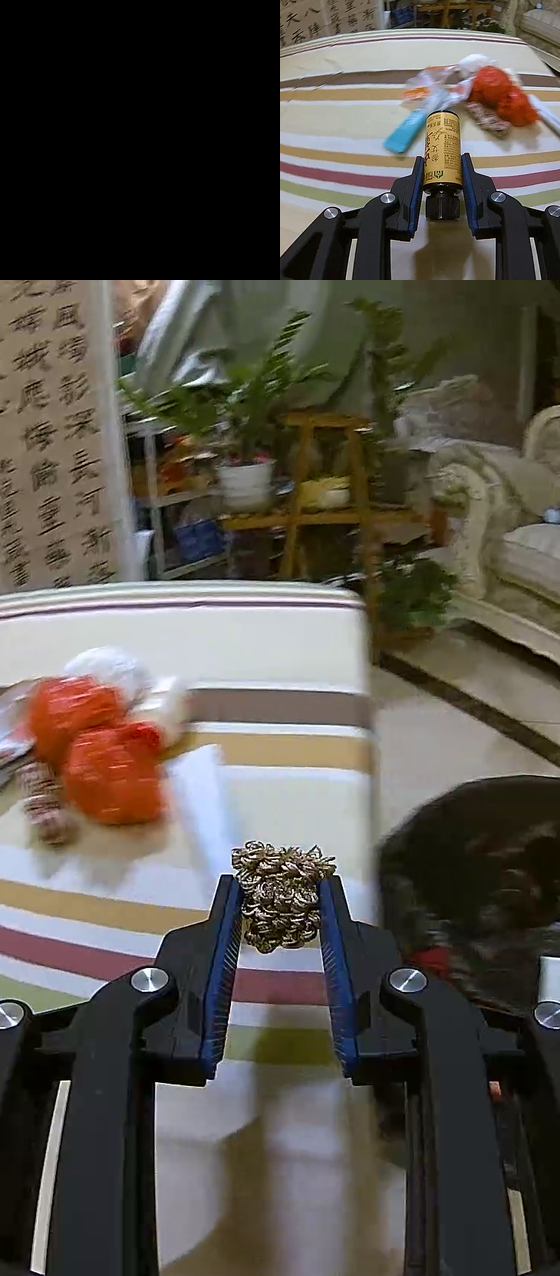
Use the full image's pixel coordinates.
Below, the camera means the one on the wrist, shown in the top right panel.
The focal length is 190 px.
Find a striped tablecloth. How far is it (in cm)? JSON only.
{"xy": [316, 117], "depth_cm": 19.1}
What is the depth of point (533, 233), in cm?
6.2
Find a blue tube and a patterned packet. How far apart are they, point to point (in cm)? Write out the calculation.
Blue tube: pixel (406, 131), depth: about 17.6 cm
Patterned packet: pixel (489, 121), depth: about 18.1 cm
Gap in the image plane: about 8.1 cm
Depth gap = 18.1 - 17.6 = 0.5 cm
Straight-line distance = sqrt(gap in the image plane^2 + depth gap^2) = sqrt(8.1^2 + 0.5^2) = 8.1 cm
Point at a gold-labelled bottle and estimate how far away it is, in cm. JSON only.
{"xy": [443, 148], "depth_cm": 11.1}
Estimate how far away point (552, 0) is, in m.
1.49
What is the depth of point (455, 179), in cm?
10.1
